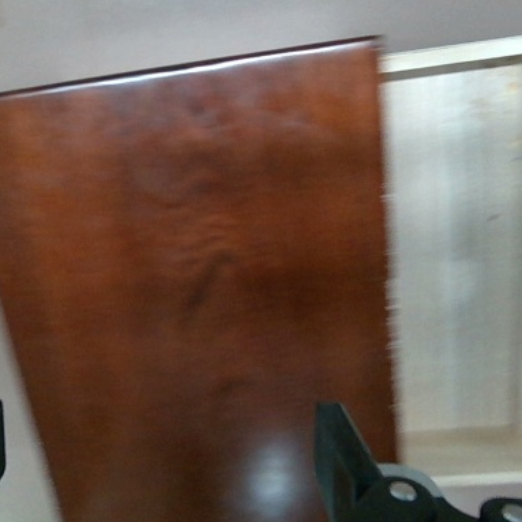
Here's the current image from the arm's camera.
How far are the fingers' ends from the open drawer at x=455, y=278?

It's 31.2 cm.

